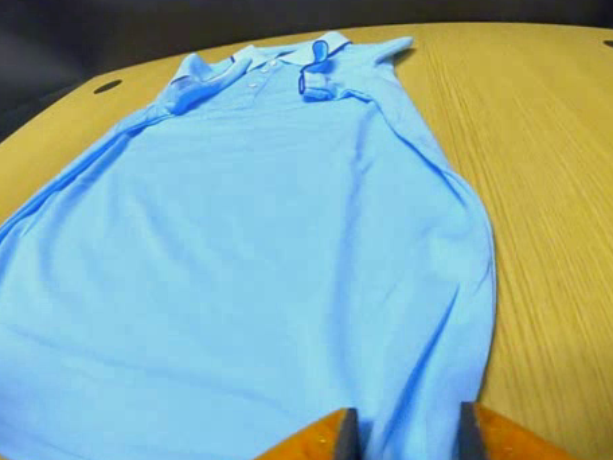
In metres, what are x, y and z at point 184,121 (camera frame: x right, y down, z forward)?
(-0.129, -0.123, 0.417)

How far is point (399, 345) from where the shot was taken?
0.568 ft

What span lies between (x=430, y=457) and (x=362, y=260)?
0.120 m

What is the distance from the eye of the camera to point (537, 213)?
8.61 inches

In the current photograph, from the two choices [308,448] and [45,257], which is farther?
[45,257]

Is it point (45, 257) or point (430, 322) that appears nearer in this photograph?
point (430, 322)

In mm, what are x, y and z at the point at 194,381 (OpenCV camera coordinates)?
(-55, 77, 183)

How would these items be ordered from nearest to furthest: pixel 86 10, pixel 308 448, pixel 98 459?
pixel 308 448 → pixel 98 459 → pixel 86 10

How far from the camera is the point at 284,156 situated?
0.320 metres

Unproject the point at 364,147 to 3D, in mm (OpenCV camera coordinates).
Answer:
(41, -69, 308)

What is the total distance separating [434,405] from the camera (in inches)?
5.74

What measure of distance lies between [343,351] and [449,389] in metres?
0.050

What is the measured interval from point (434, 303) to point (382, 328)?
2.8 cm

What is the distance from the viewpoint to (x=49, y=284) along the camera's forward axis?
0.259m

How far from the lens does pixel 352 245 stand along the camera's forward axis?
231 mm

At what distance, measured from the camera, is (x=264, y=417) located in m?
0.162

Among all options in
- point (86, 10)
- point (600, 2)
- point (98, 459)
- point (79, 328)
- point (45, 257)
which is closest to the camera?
point (98, 459)

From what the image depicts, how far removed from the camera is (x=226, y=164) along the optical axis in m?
0.328

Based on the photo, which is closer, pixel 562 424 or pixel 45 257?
pixel 562 424

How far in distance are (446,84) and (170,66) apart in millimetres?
486

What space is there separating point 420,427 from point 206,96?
0.439 meters

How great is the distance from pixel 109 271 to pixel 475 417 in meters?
0.232

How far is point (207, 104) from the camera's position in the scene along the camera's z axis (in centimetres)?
44.4
